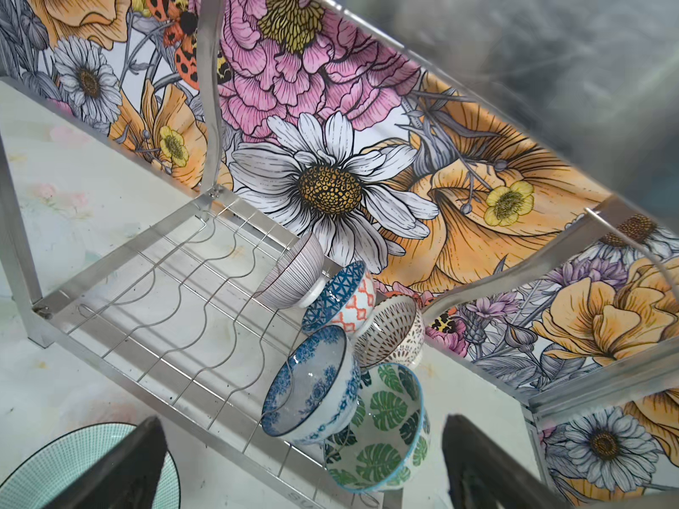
From the look of it, the point at (489, 411) is 51 centimeters from the camera.
Going straight from the point at (63, 380) to the point at (88, 112) covers 48 centimeters.
The camera is separated from the point at (88, 112) by 48 centimeters.
